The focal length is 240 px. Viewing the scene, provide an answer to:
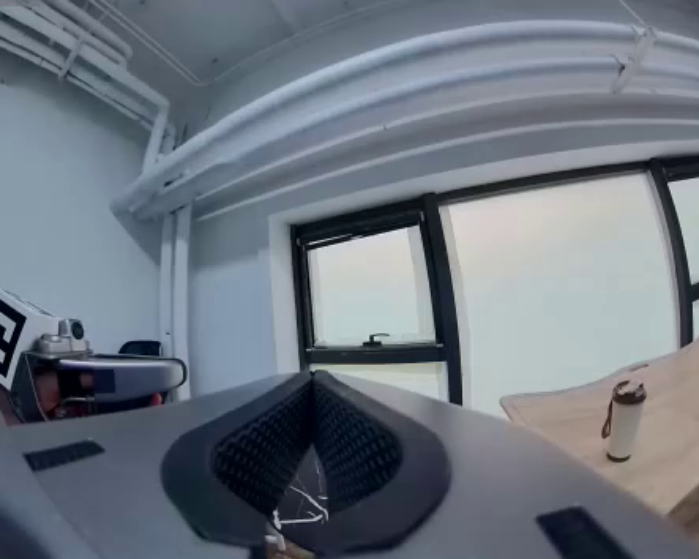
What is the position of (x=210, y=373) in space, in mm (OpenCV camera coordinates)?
(-939, 671, 1433)

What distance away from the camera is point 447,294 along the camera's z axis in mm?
1276

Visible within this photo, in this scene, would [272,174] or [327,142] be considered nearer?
[327,142]

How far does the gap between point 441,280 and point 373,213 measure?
0.57 meters

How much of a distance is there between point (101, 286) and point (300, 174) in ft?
5.10

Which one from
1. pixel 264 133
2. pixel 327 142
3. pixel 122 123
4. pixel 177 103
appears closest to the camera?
pixel 264 133

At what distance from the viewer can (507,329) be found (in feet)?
4.12

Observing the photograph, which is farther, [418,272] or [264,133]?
[418,272]

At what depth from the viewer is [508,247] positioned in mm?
1276

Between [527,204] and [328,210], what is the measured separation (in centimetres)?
121.8

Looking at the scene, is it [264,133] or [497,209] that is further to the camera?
[497,209]

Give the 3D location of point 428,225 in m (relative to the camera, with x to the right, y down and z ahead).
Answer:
(0.456, -0.306, 1.328)

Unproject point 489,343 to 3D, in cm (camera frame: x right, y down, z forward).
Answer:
(80.6, 37.0, 128.1)

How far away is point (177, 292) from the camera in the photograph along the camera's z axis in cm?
131.6

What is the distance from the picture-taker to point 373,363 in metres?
1.43

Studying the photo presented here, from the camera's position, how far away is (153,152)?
1.11 metres

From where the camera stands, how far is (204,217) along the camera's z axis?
1.56 metres

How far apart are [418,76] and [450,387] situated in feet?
4.81

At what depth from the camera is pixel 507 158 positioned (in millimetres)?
985

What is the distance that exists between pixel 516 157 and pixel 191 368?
2408 mm

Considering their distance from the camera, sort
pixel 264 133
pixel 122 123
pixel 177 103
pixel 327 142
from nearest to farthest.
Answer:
pixel 264 133 < pixel 327 142 < pixel 122 123 < pixel 177 103

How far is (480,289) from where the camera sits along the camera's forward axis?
1318 mm

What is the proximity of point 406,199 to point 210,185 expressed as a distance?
3.873ft
